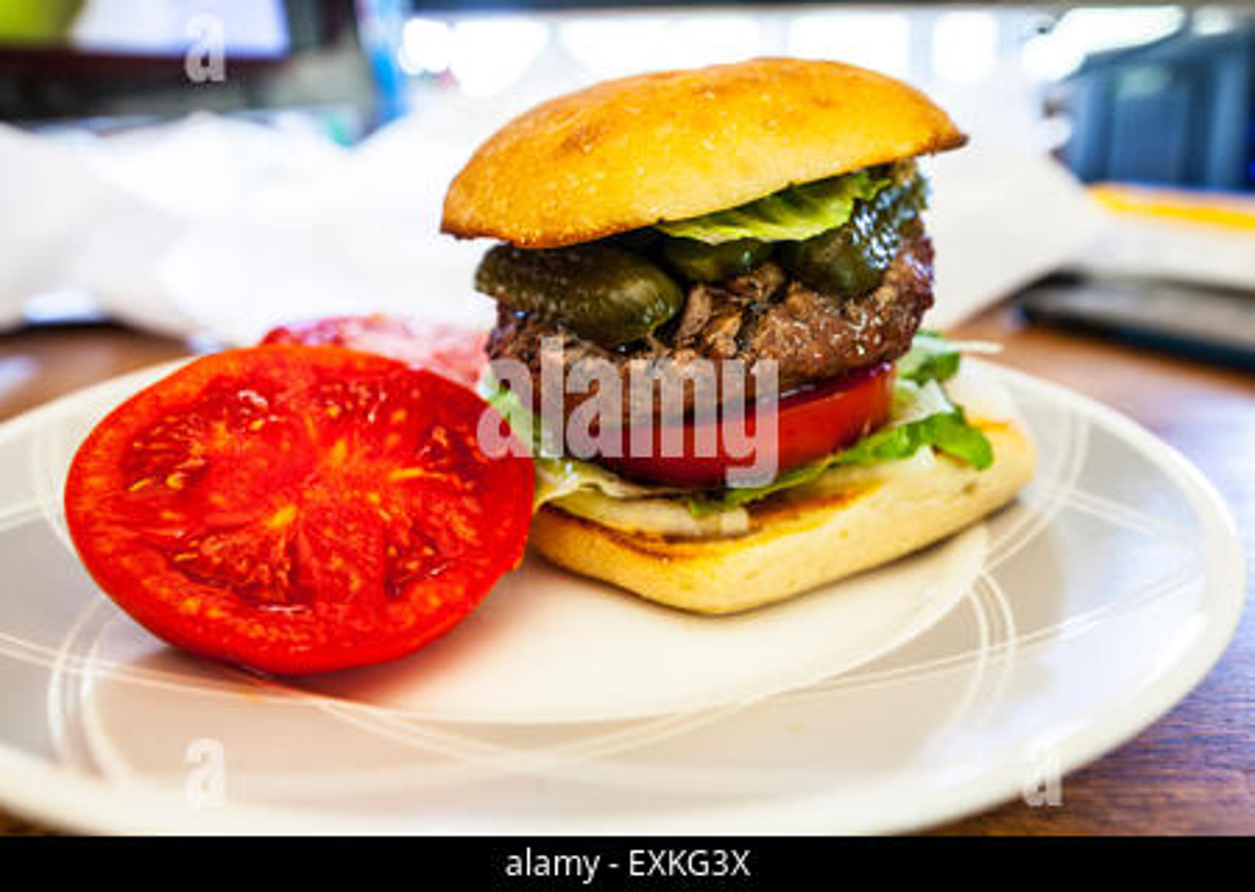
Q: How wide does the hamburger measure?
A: 108 millimeters
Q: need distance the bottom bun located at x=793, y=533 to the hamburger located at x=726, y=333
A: 43 millimeters
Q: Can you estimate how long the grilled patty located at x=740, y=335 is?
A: 90 millimeters
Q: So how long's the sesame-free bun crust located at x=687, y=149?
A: 98 millimeters
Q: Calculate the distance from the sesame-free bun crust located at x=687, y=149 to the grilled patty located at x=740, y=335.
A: 39 millimeters
